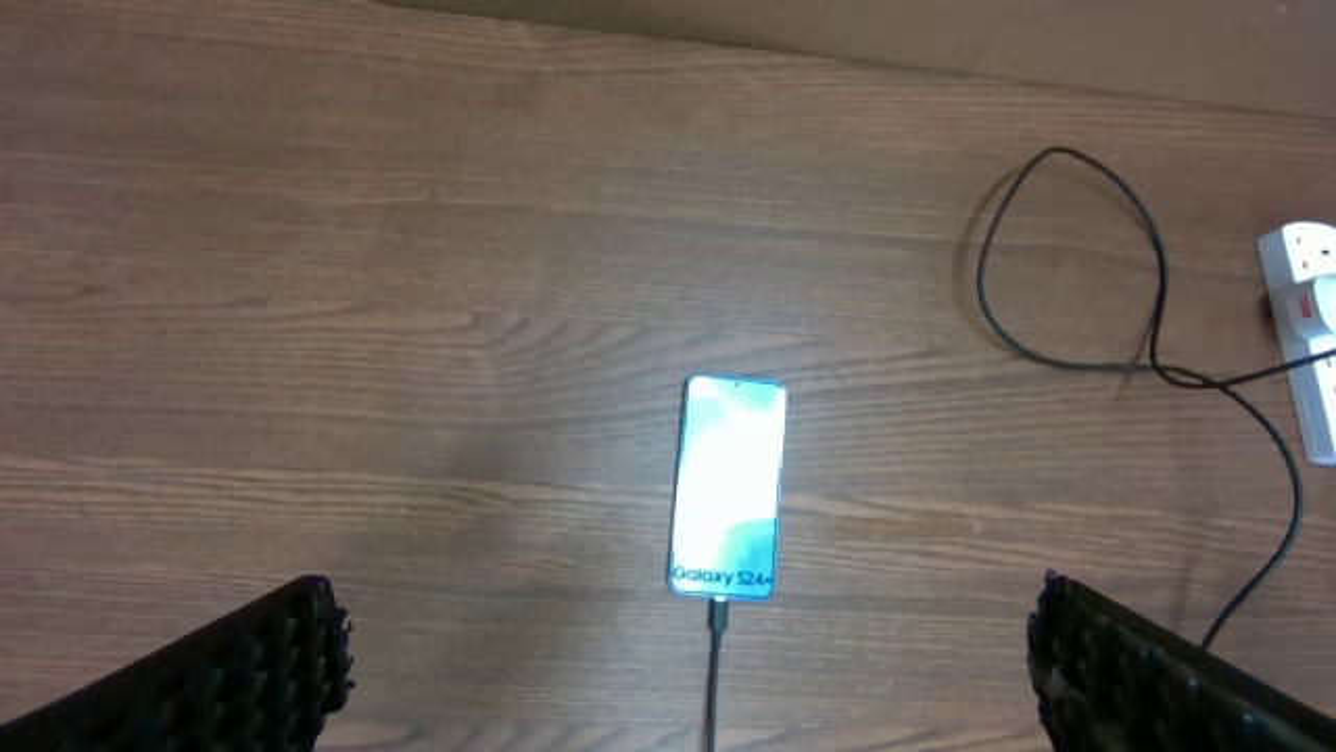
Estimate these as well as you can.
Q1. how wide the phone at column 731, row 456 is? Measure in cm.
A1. 7.5

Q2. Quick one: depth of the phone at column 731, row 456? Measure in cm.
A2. 49.8

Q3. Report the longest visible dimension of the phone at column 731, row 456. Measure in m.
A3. 0.157

